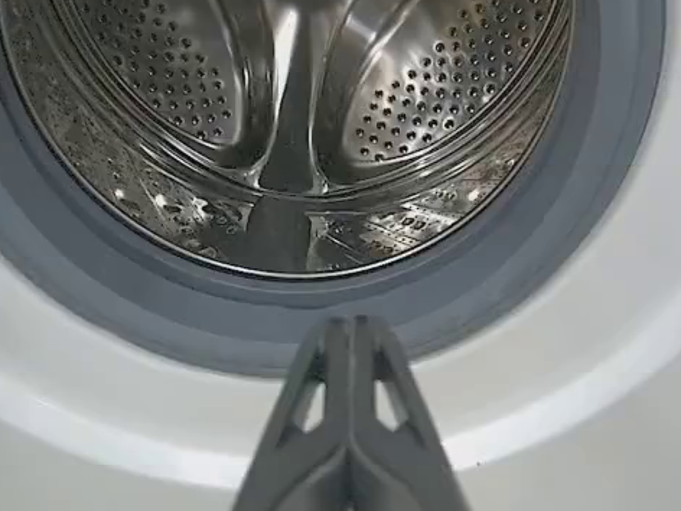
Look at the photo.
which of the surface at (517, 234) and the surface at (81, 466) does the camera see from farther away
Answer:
the surface at (81, 466)
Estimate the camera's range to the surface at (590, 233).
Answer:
362 mm
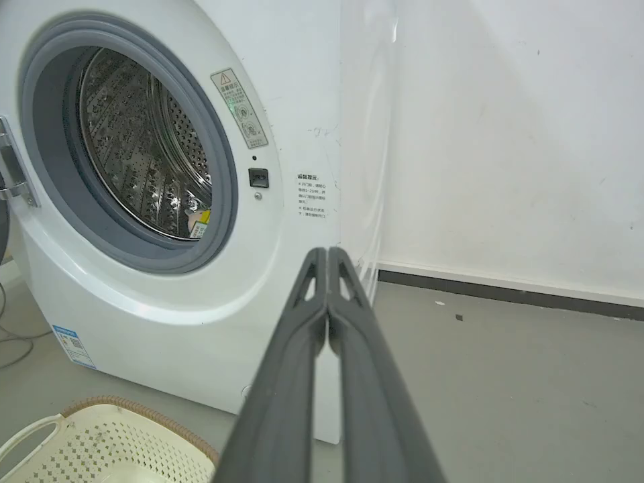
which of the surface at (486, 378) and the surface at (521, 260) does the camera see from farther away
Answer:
the surface at (521, 260)
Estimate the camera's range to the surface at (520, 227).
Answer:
797 mm
